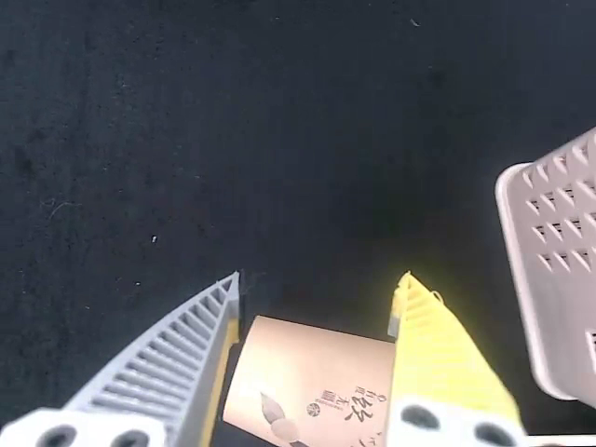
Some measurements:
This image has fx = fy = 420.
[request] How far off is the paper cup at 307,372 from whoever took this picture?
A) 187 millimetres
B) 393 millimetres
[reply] A
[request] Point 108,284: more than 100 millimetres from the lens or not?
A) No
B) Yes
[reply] B
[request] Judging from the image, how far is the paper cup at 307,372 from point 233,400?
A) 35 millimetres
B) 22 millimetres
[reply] A
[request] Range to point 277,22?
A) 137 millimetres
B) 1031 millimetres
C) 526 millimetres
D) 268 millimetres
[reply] D
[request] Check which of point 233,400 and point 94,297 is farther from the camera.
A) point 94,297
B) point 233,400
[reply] A
